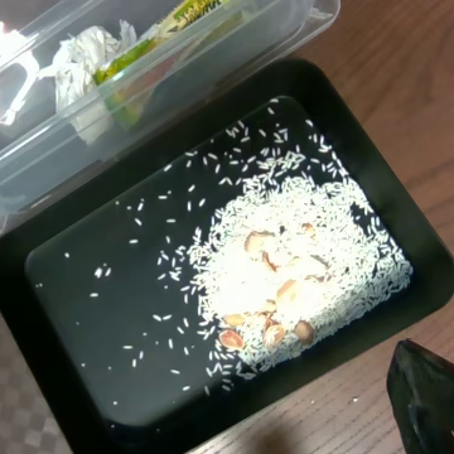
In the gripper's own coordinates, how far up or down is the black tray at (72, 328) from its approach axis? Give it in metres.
down by 0.13
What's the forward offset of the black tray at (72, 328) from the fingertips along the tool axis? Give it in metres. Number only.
0.18
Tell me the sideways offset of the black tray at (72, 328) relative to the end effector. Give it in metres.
left by 0.08
